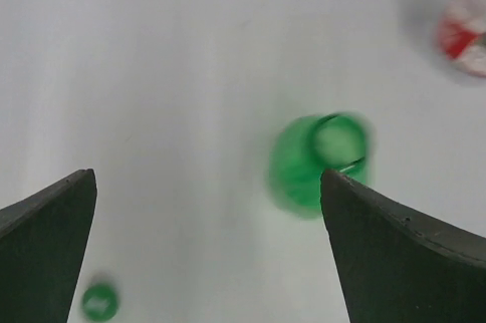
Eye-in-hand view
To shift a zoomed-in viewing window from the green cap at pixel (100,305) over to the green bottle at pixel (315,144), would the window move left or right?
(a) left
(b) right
b
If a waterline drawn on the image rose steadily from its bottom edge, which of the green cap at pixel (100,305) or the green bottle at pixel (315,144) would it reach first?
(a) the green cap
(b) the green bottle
a
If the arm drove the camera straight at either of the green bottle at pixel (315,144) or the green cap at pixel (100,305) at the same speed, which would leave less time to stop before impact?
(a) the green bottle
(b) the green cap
a
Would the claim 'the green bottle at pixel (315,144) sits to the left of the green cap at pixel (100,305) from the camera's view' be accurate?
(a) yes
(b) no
b
